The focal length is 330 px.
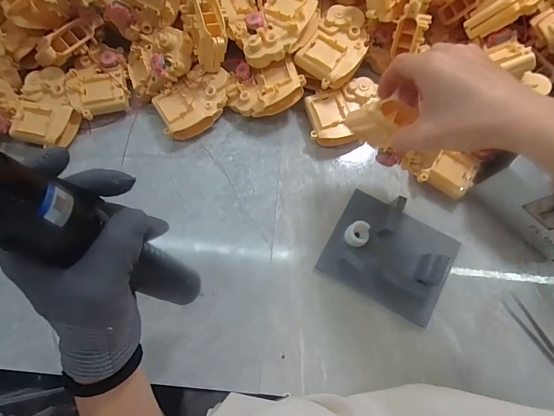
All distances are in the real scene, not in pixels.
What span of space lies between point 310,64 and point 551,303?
15.54 inches

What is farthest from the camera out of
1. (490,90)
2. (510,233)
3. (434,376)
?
(510,233)

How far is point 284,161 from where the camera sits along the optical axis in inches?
16.89

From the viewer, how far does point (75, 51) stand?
0.416 metres

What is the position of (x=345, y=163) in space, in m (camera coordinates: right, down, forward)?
(0.088, -0.057, 0.429)

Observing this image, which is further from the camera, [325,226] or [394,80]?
[325,226]

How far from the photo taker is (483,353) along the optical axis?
14.61 inches

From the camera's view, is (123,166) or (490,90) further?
(123,166)

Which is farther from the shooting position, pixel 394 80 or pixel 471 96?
pixel 394 80

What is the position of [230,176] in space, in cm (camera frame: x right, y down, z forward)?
(-5.8, -3.9, 42.0)

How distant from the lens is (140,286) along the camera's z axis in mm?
260

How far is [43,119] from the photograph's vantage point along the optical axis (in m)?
0.407

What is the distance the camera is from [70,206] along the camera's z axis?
0.175 meters

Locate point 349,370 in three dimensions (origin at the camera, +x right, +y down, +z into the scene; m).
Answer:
(0.078, 0.175, 0.362)

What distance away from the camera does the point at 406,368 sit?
1.197 feet

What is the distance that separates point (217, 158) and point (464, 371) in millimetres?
375

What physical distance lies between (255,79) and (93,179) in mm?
275

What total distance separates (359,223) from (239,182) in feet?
0.507

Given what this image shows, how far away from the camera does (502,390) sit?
1.168 feet

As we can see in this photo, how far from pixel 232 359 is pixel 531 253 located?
1.217 ft

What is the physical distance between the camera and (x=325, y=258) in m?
0.390

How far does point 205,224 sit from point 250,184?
7.4cm

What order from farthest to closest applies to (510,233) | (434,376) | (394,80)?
(510,233), (434,376), (394,80)
